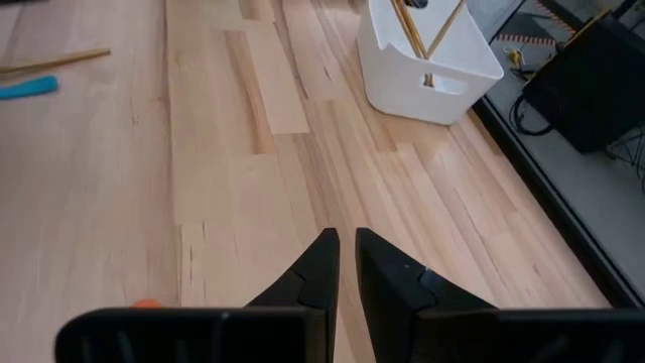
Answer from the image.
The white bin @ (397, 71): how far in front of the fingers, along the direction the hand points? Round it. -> About 27 centimetres.
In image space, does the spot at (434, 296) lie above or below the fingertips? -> Below.
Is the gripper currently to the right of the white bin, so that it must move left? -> Nope
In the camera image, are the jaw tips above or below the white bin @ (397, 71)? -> Below.
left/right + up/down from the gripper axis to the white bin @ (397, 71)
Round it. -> Right by 7 centimetres / up by 5 centimetres.
